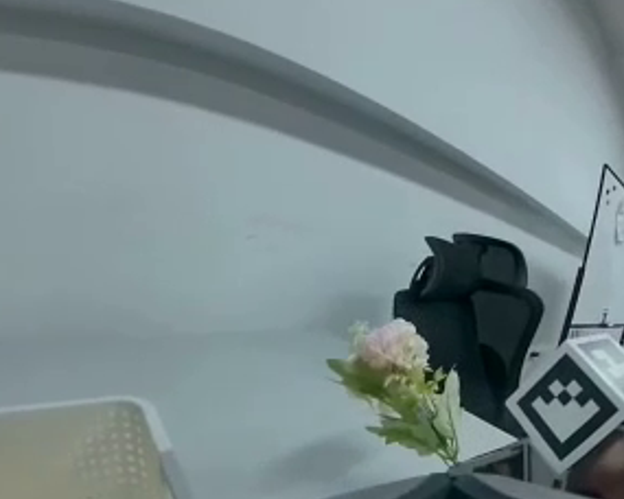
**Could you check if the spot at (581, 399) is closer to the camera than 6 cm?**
No

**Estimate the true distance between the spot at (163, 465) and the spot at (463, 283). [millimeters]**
886 mm

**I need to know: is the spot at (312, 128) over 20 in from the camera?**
Yes

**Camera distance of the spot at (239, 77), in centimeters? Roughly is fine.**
100 cm

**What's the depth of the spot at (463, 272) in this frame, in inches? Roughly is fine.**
35 in

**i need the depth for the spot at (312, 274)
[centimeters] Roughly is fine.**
117 cm

